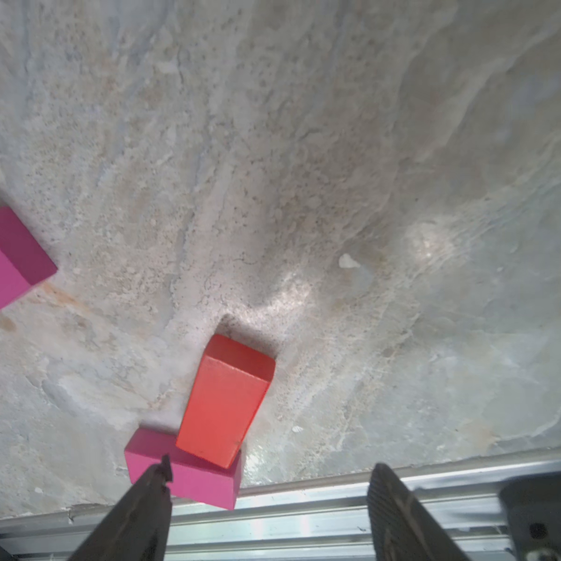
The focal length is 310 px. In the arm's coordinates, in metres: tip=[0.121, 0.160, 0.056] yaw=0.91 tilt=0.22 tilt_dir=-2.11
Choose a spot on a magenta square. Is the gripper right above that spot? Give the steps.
Magenta square: pixel (207, 484)
Going straight down, the gripper lands at: (293, 366)
Gap right in the picture ≈ -0.039 m
Gap up in the picture ≈ -0.066 m
Picture right, in the arm's axes = (cos(yaw), sin(yaw)) = (cos(0.91), sin(0.91)) = (0.614, 0.790)
Picture up, in the arm's axes = (-sin(yaw), cos(yaw)) = (-0.790, 0.614)
Move = gap right * picture right + gap up * picture up = -0.039 * (0.614, 0.790) + (-0.066) * (-0.790, 0.614) = (0.028, -0.071) m
New position = tip + move = (0.121, 0.160) + (0.028, -0.071) = (0.149, 0.089) m
Length of the move = sqrt(0.028^2 + (-0.071)^2) = 0.076 m
Lined up (within 0.02 m)? 0.076 >= 0.02, so no
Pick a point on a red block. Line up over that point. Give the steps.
Red block: pixel (235, 372)
Going straight down, the gripper lands at: (293, 366)
Gap right in the picture ≈ -0.021 m
Gap up in the picture ≈ 0.005 m
Picture right, in the arm's axes = (cos(yaw), sin(yaw)) = (cos(0.91), sin(0.91)) = (0.614, 0.790)
Picture up, in the arm's axes = (-sin(yaw), cos(yaw)) = (-0.790, 0.614)
Move = gap right * picture right + gap up * picture up = -0.021 * (0.614, 0.790) + 0.005 * (-0.790, 0.614) = (-0.017, -0.014) m
New position = tip + move = (0.121, 0.160) + (-0.017, -0.014) = (0.104, 0.146) m
Length of the move = sqrt((-0.017)^2 + (-0.014)^2) = 0.022 m
Lined up already (within 0.02 m)? 0.022 >= 0.02, so no
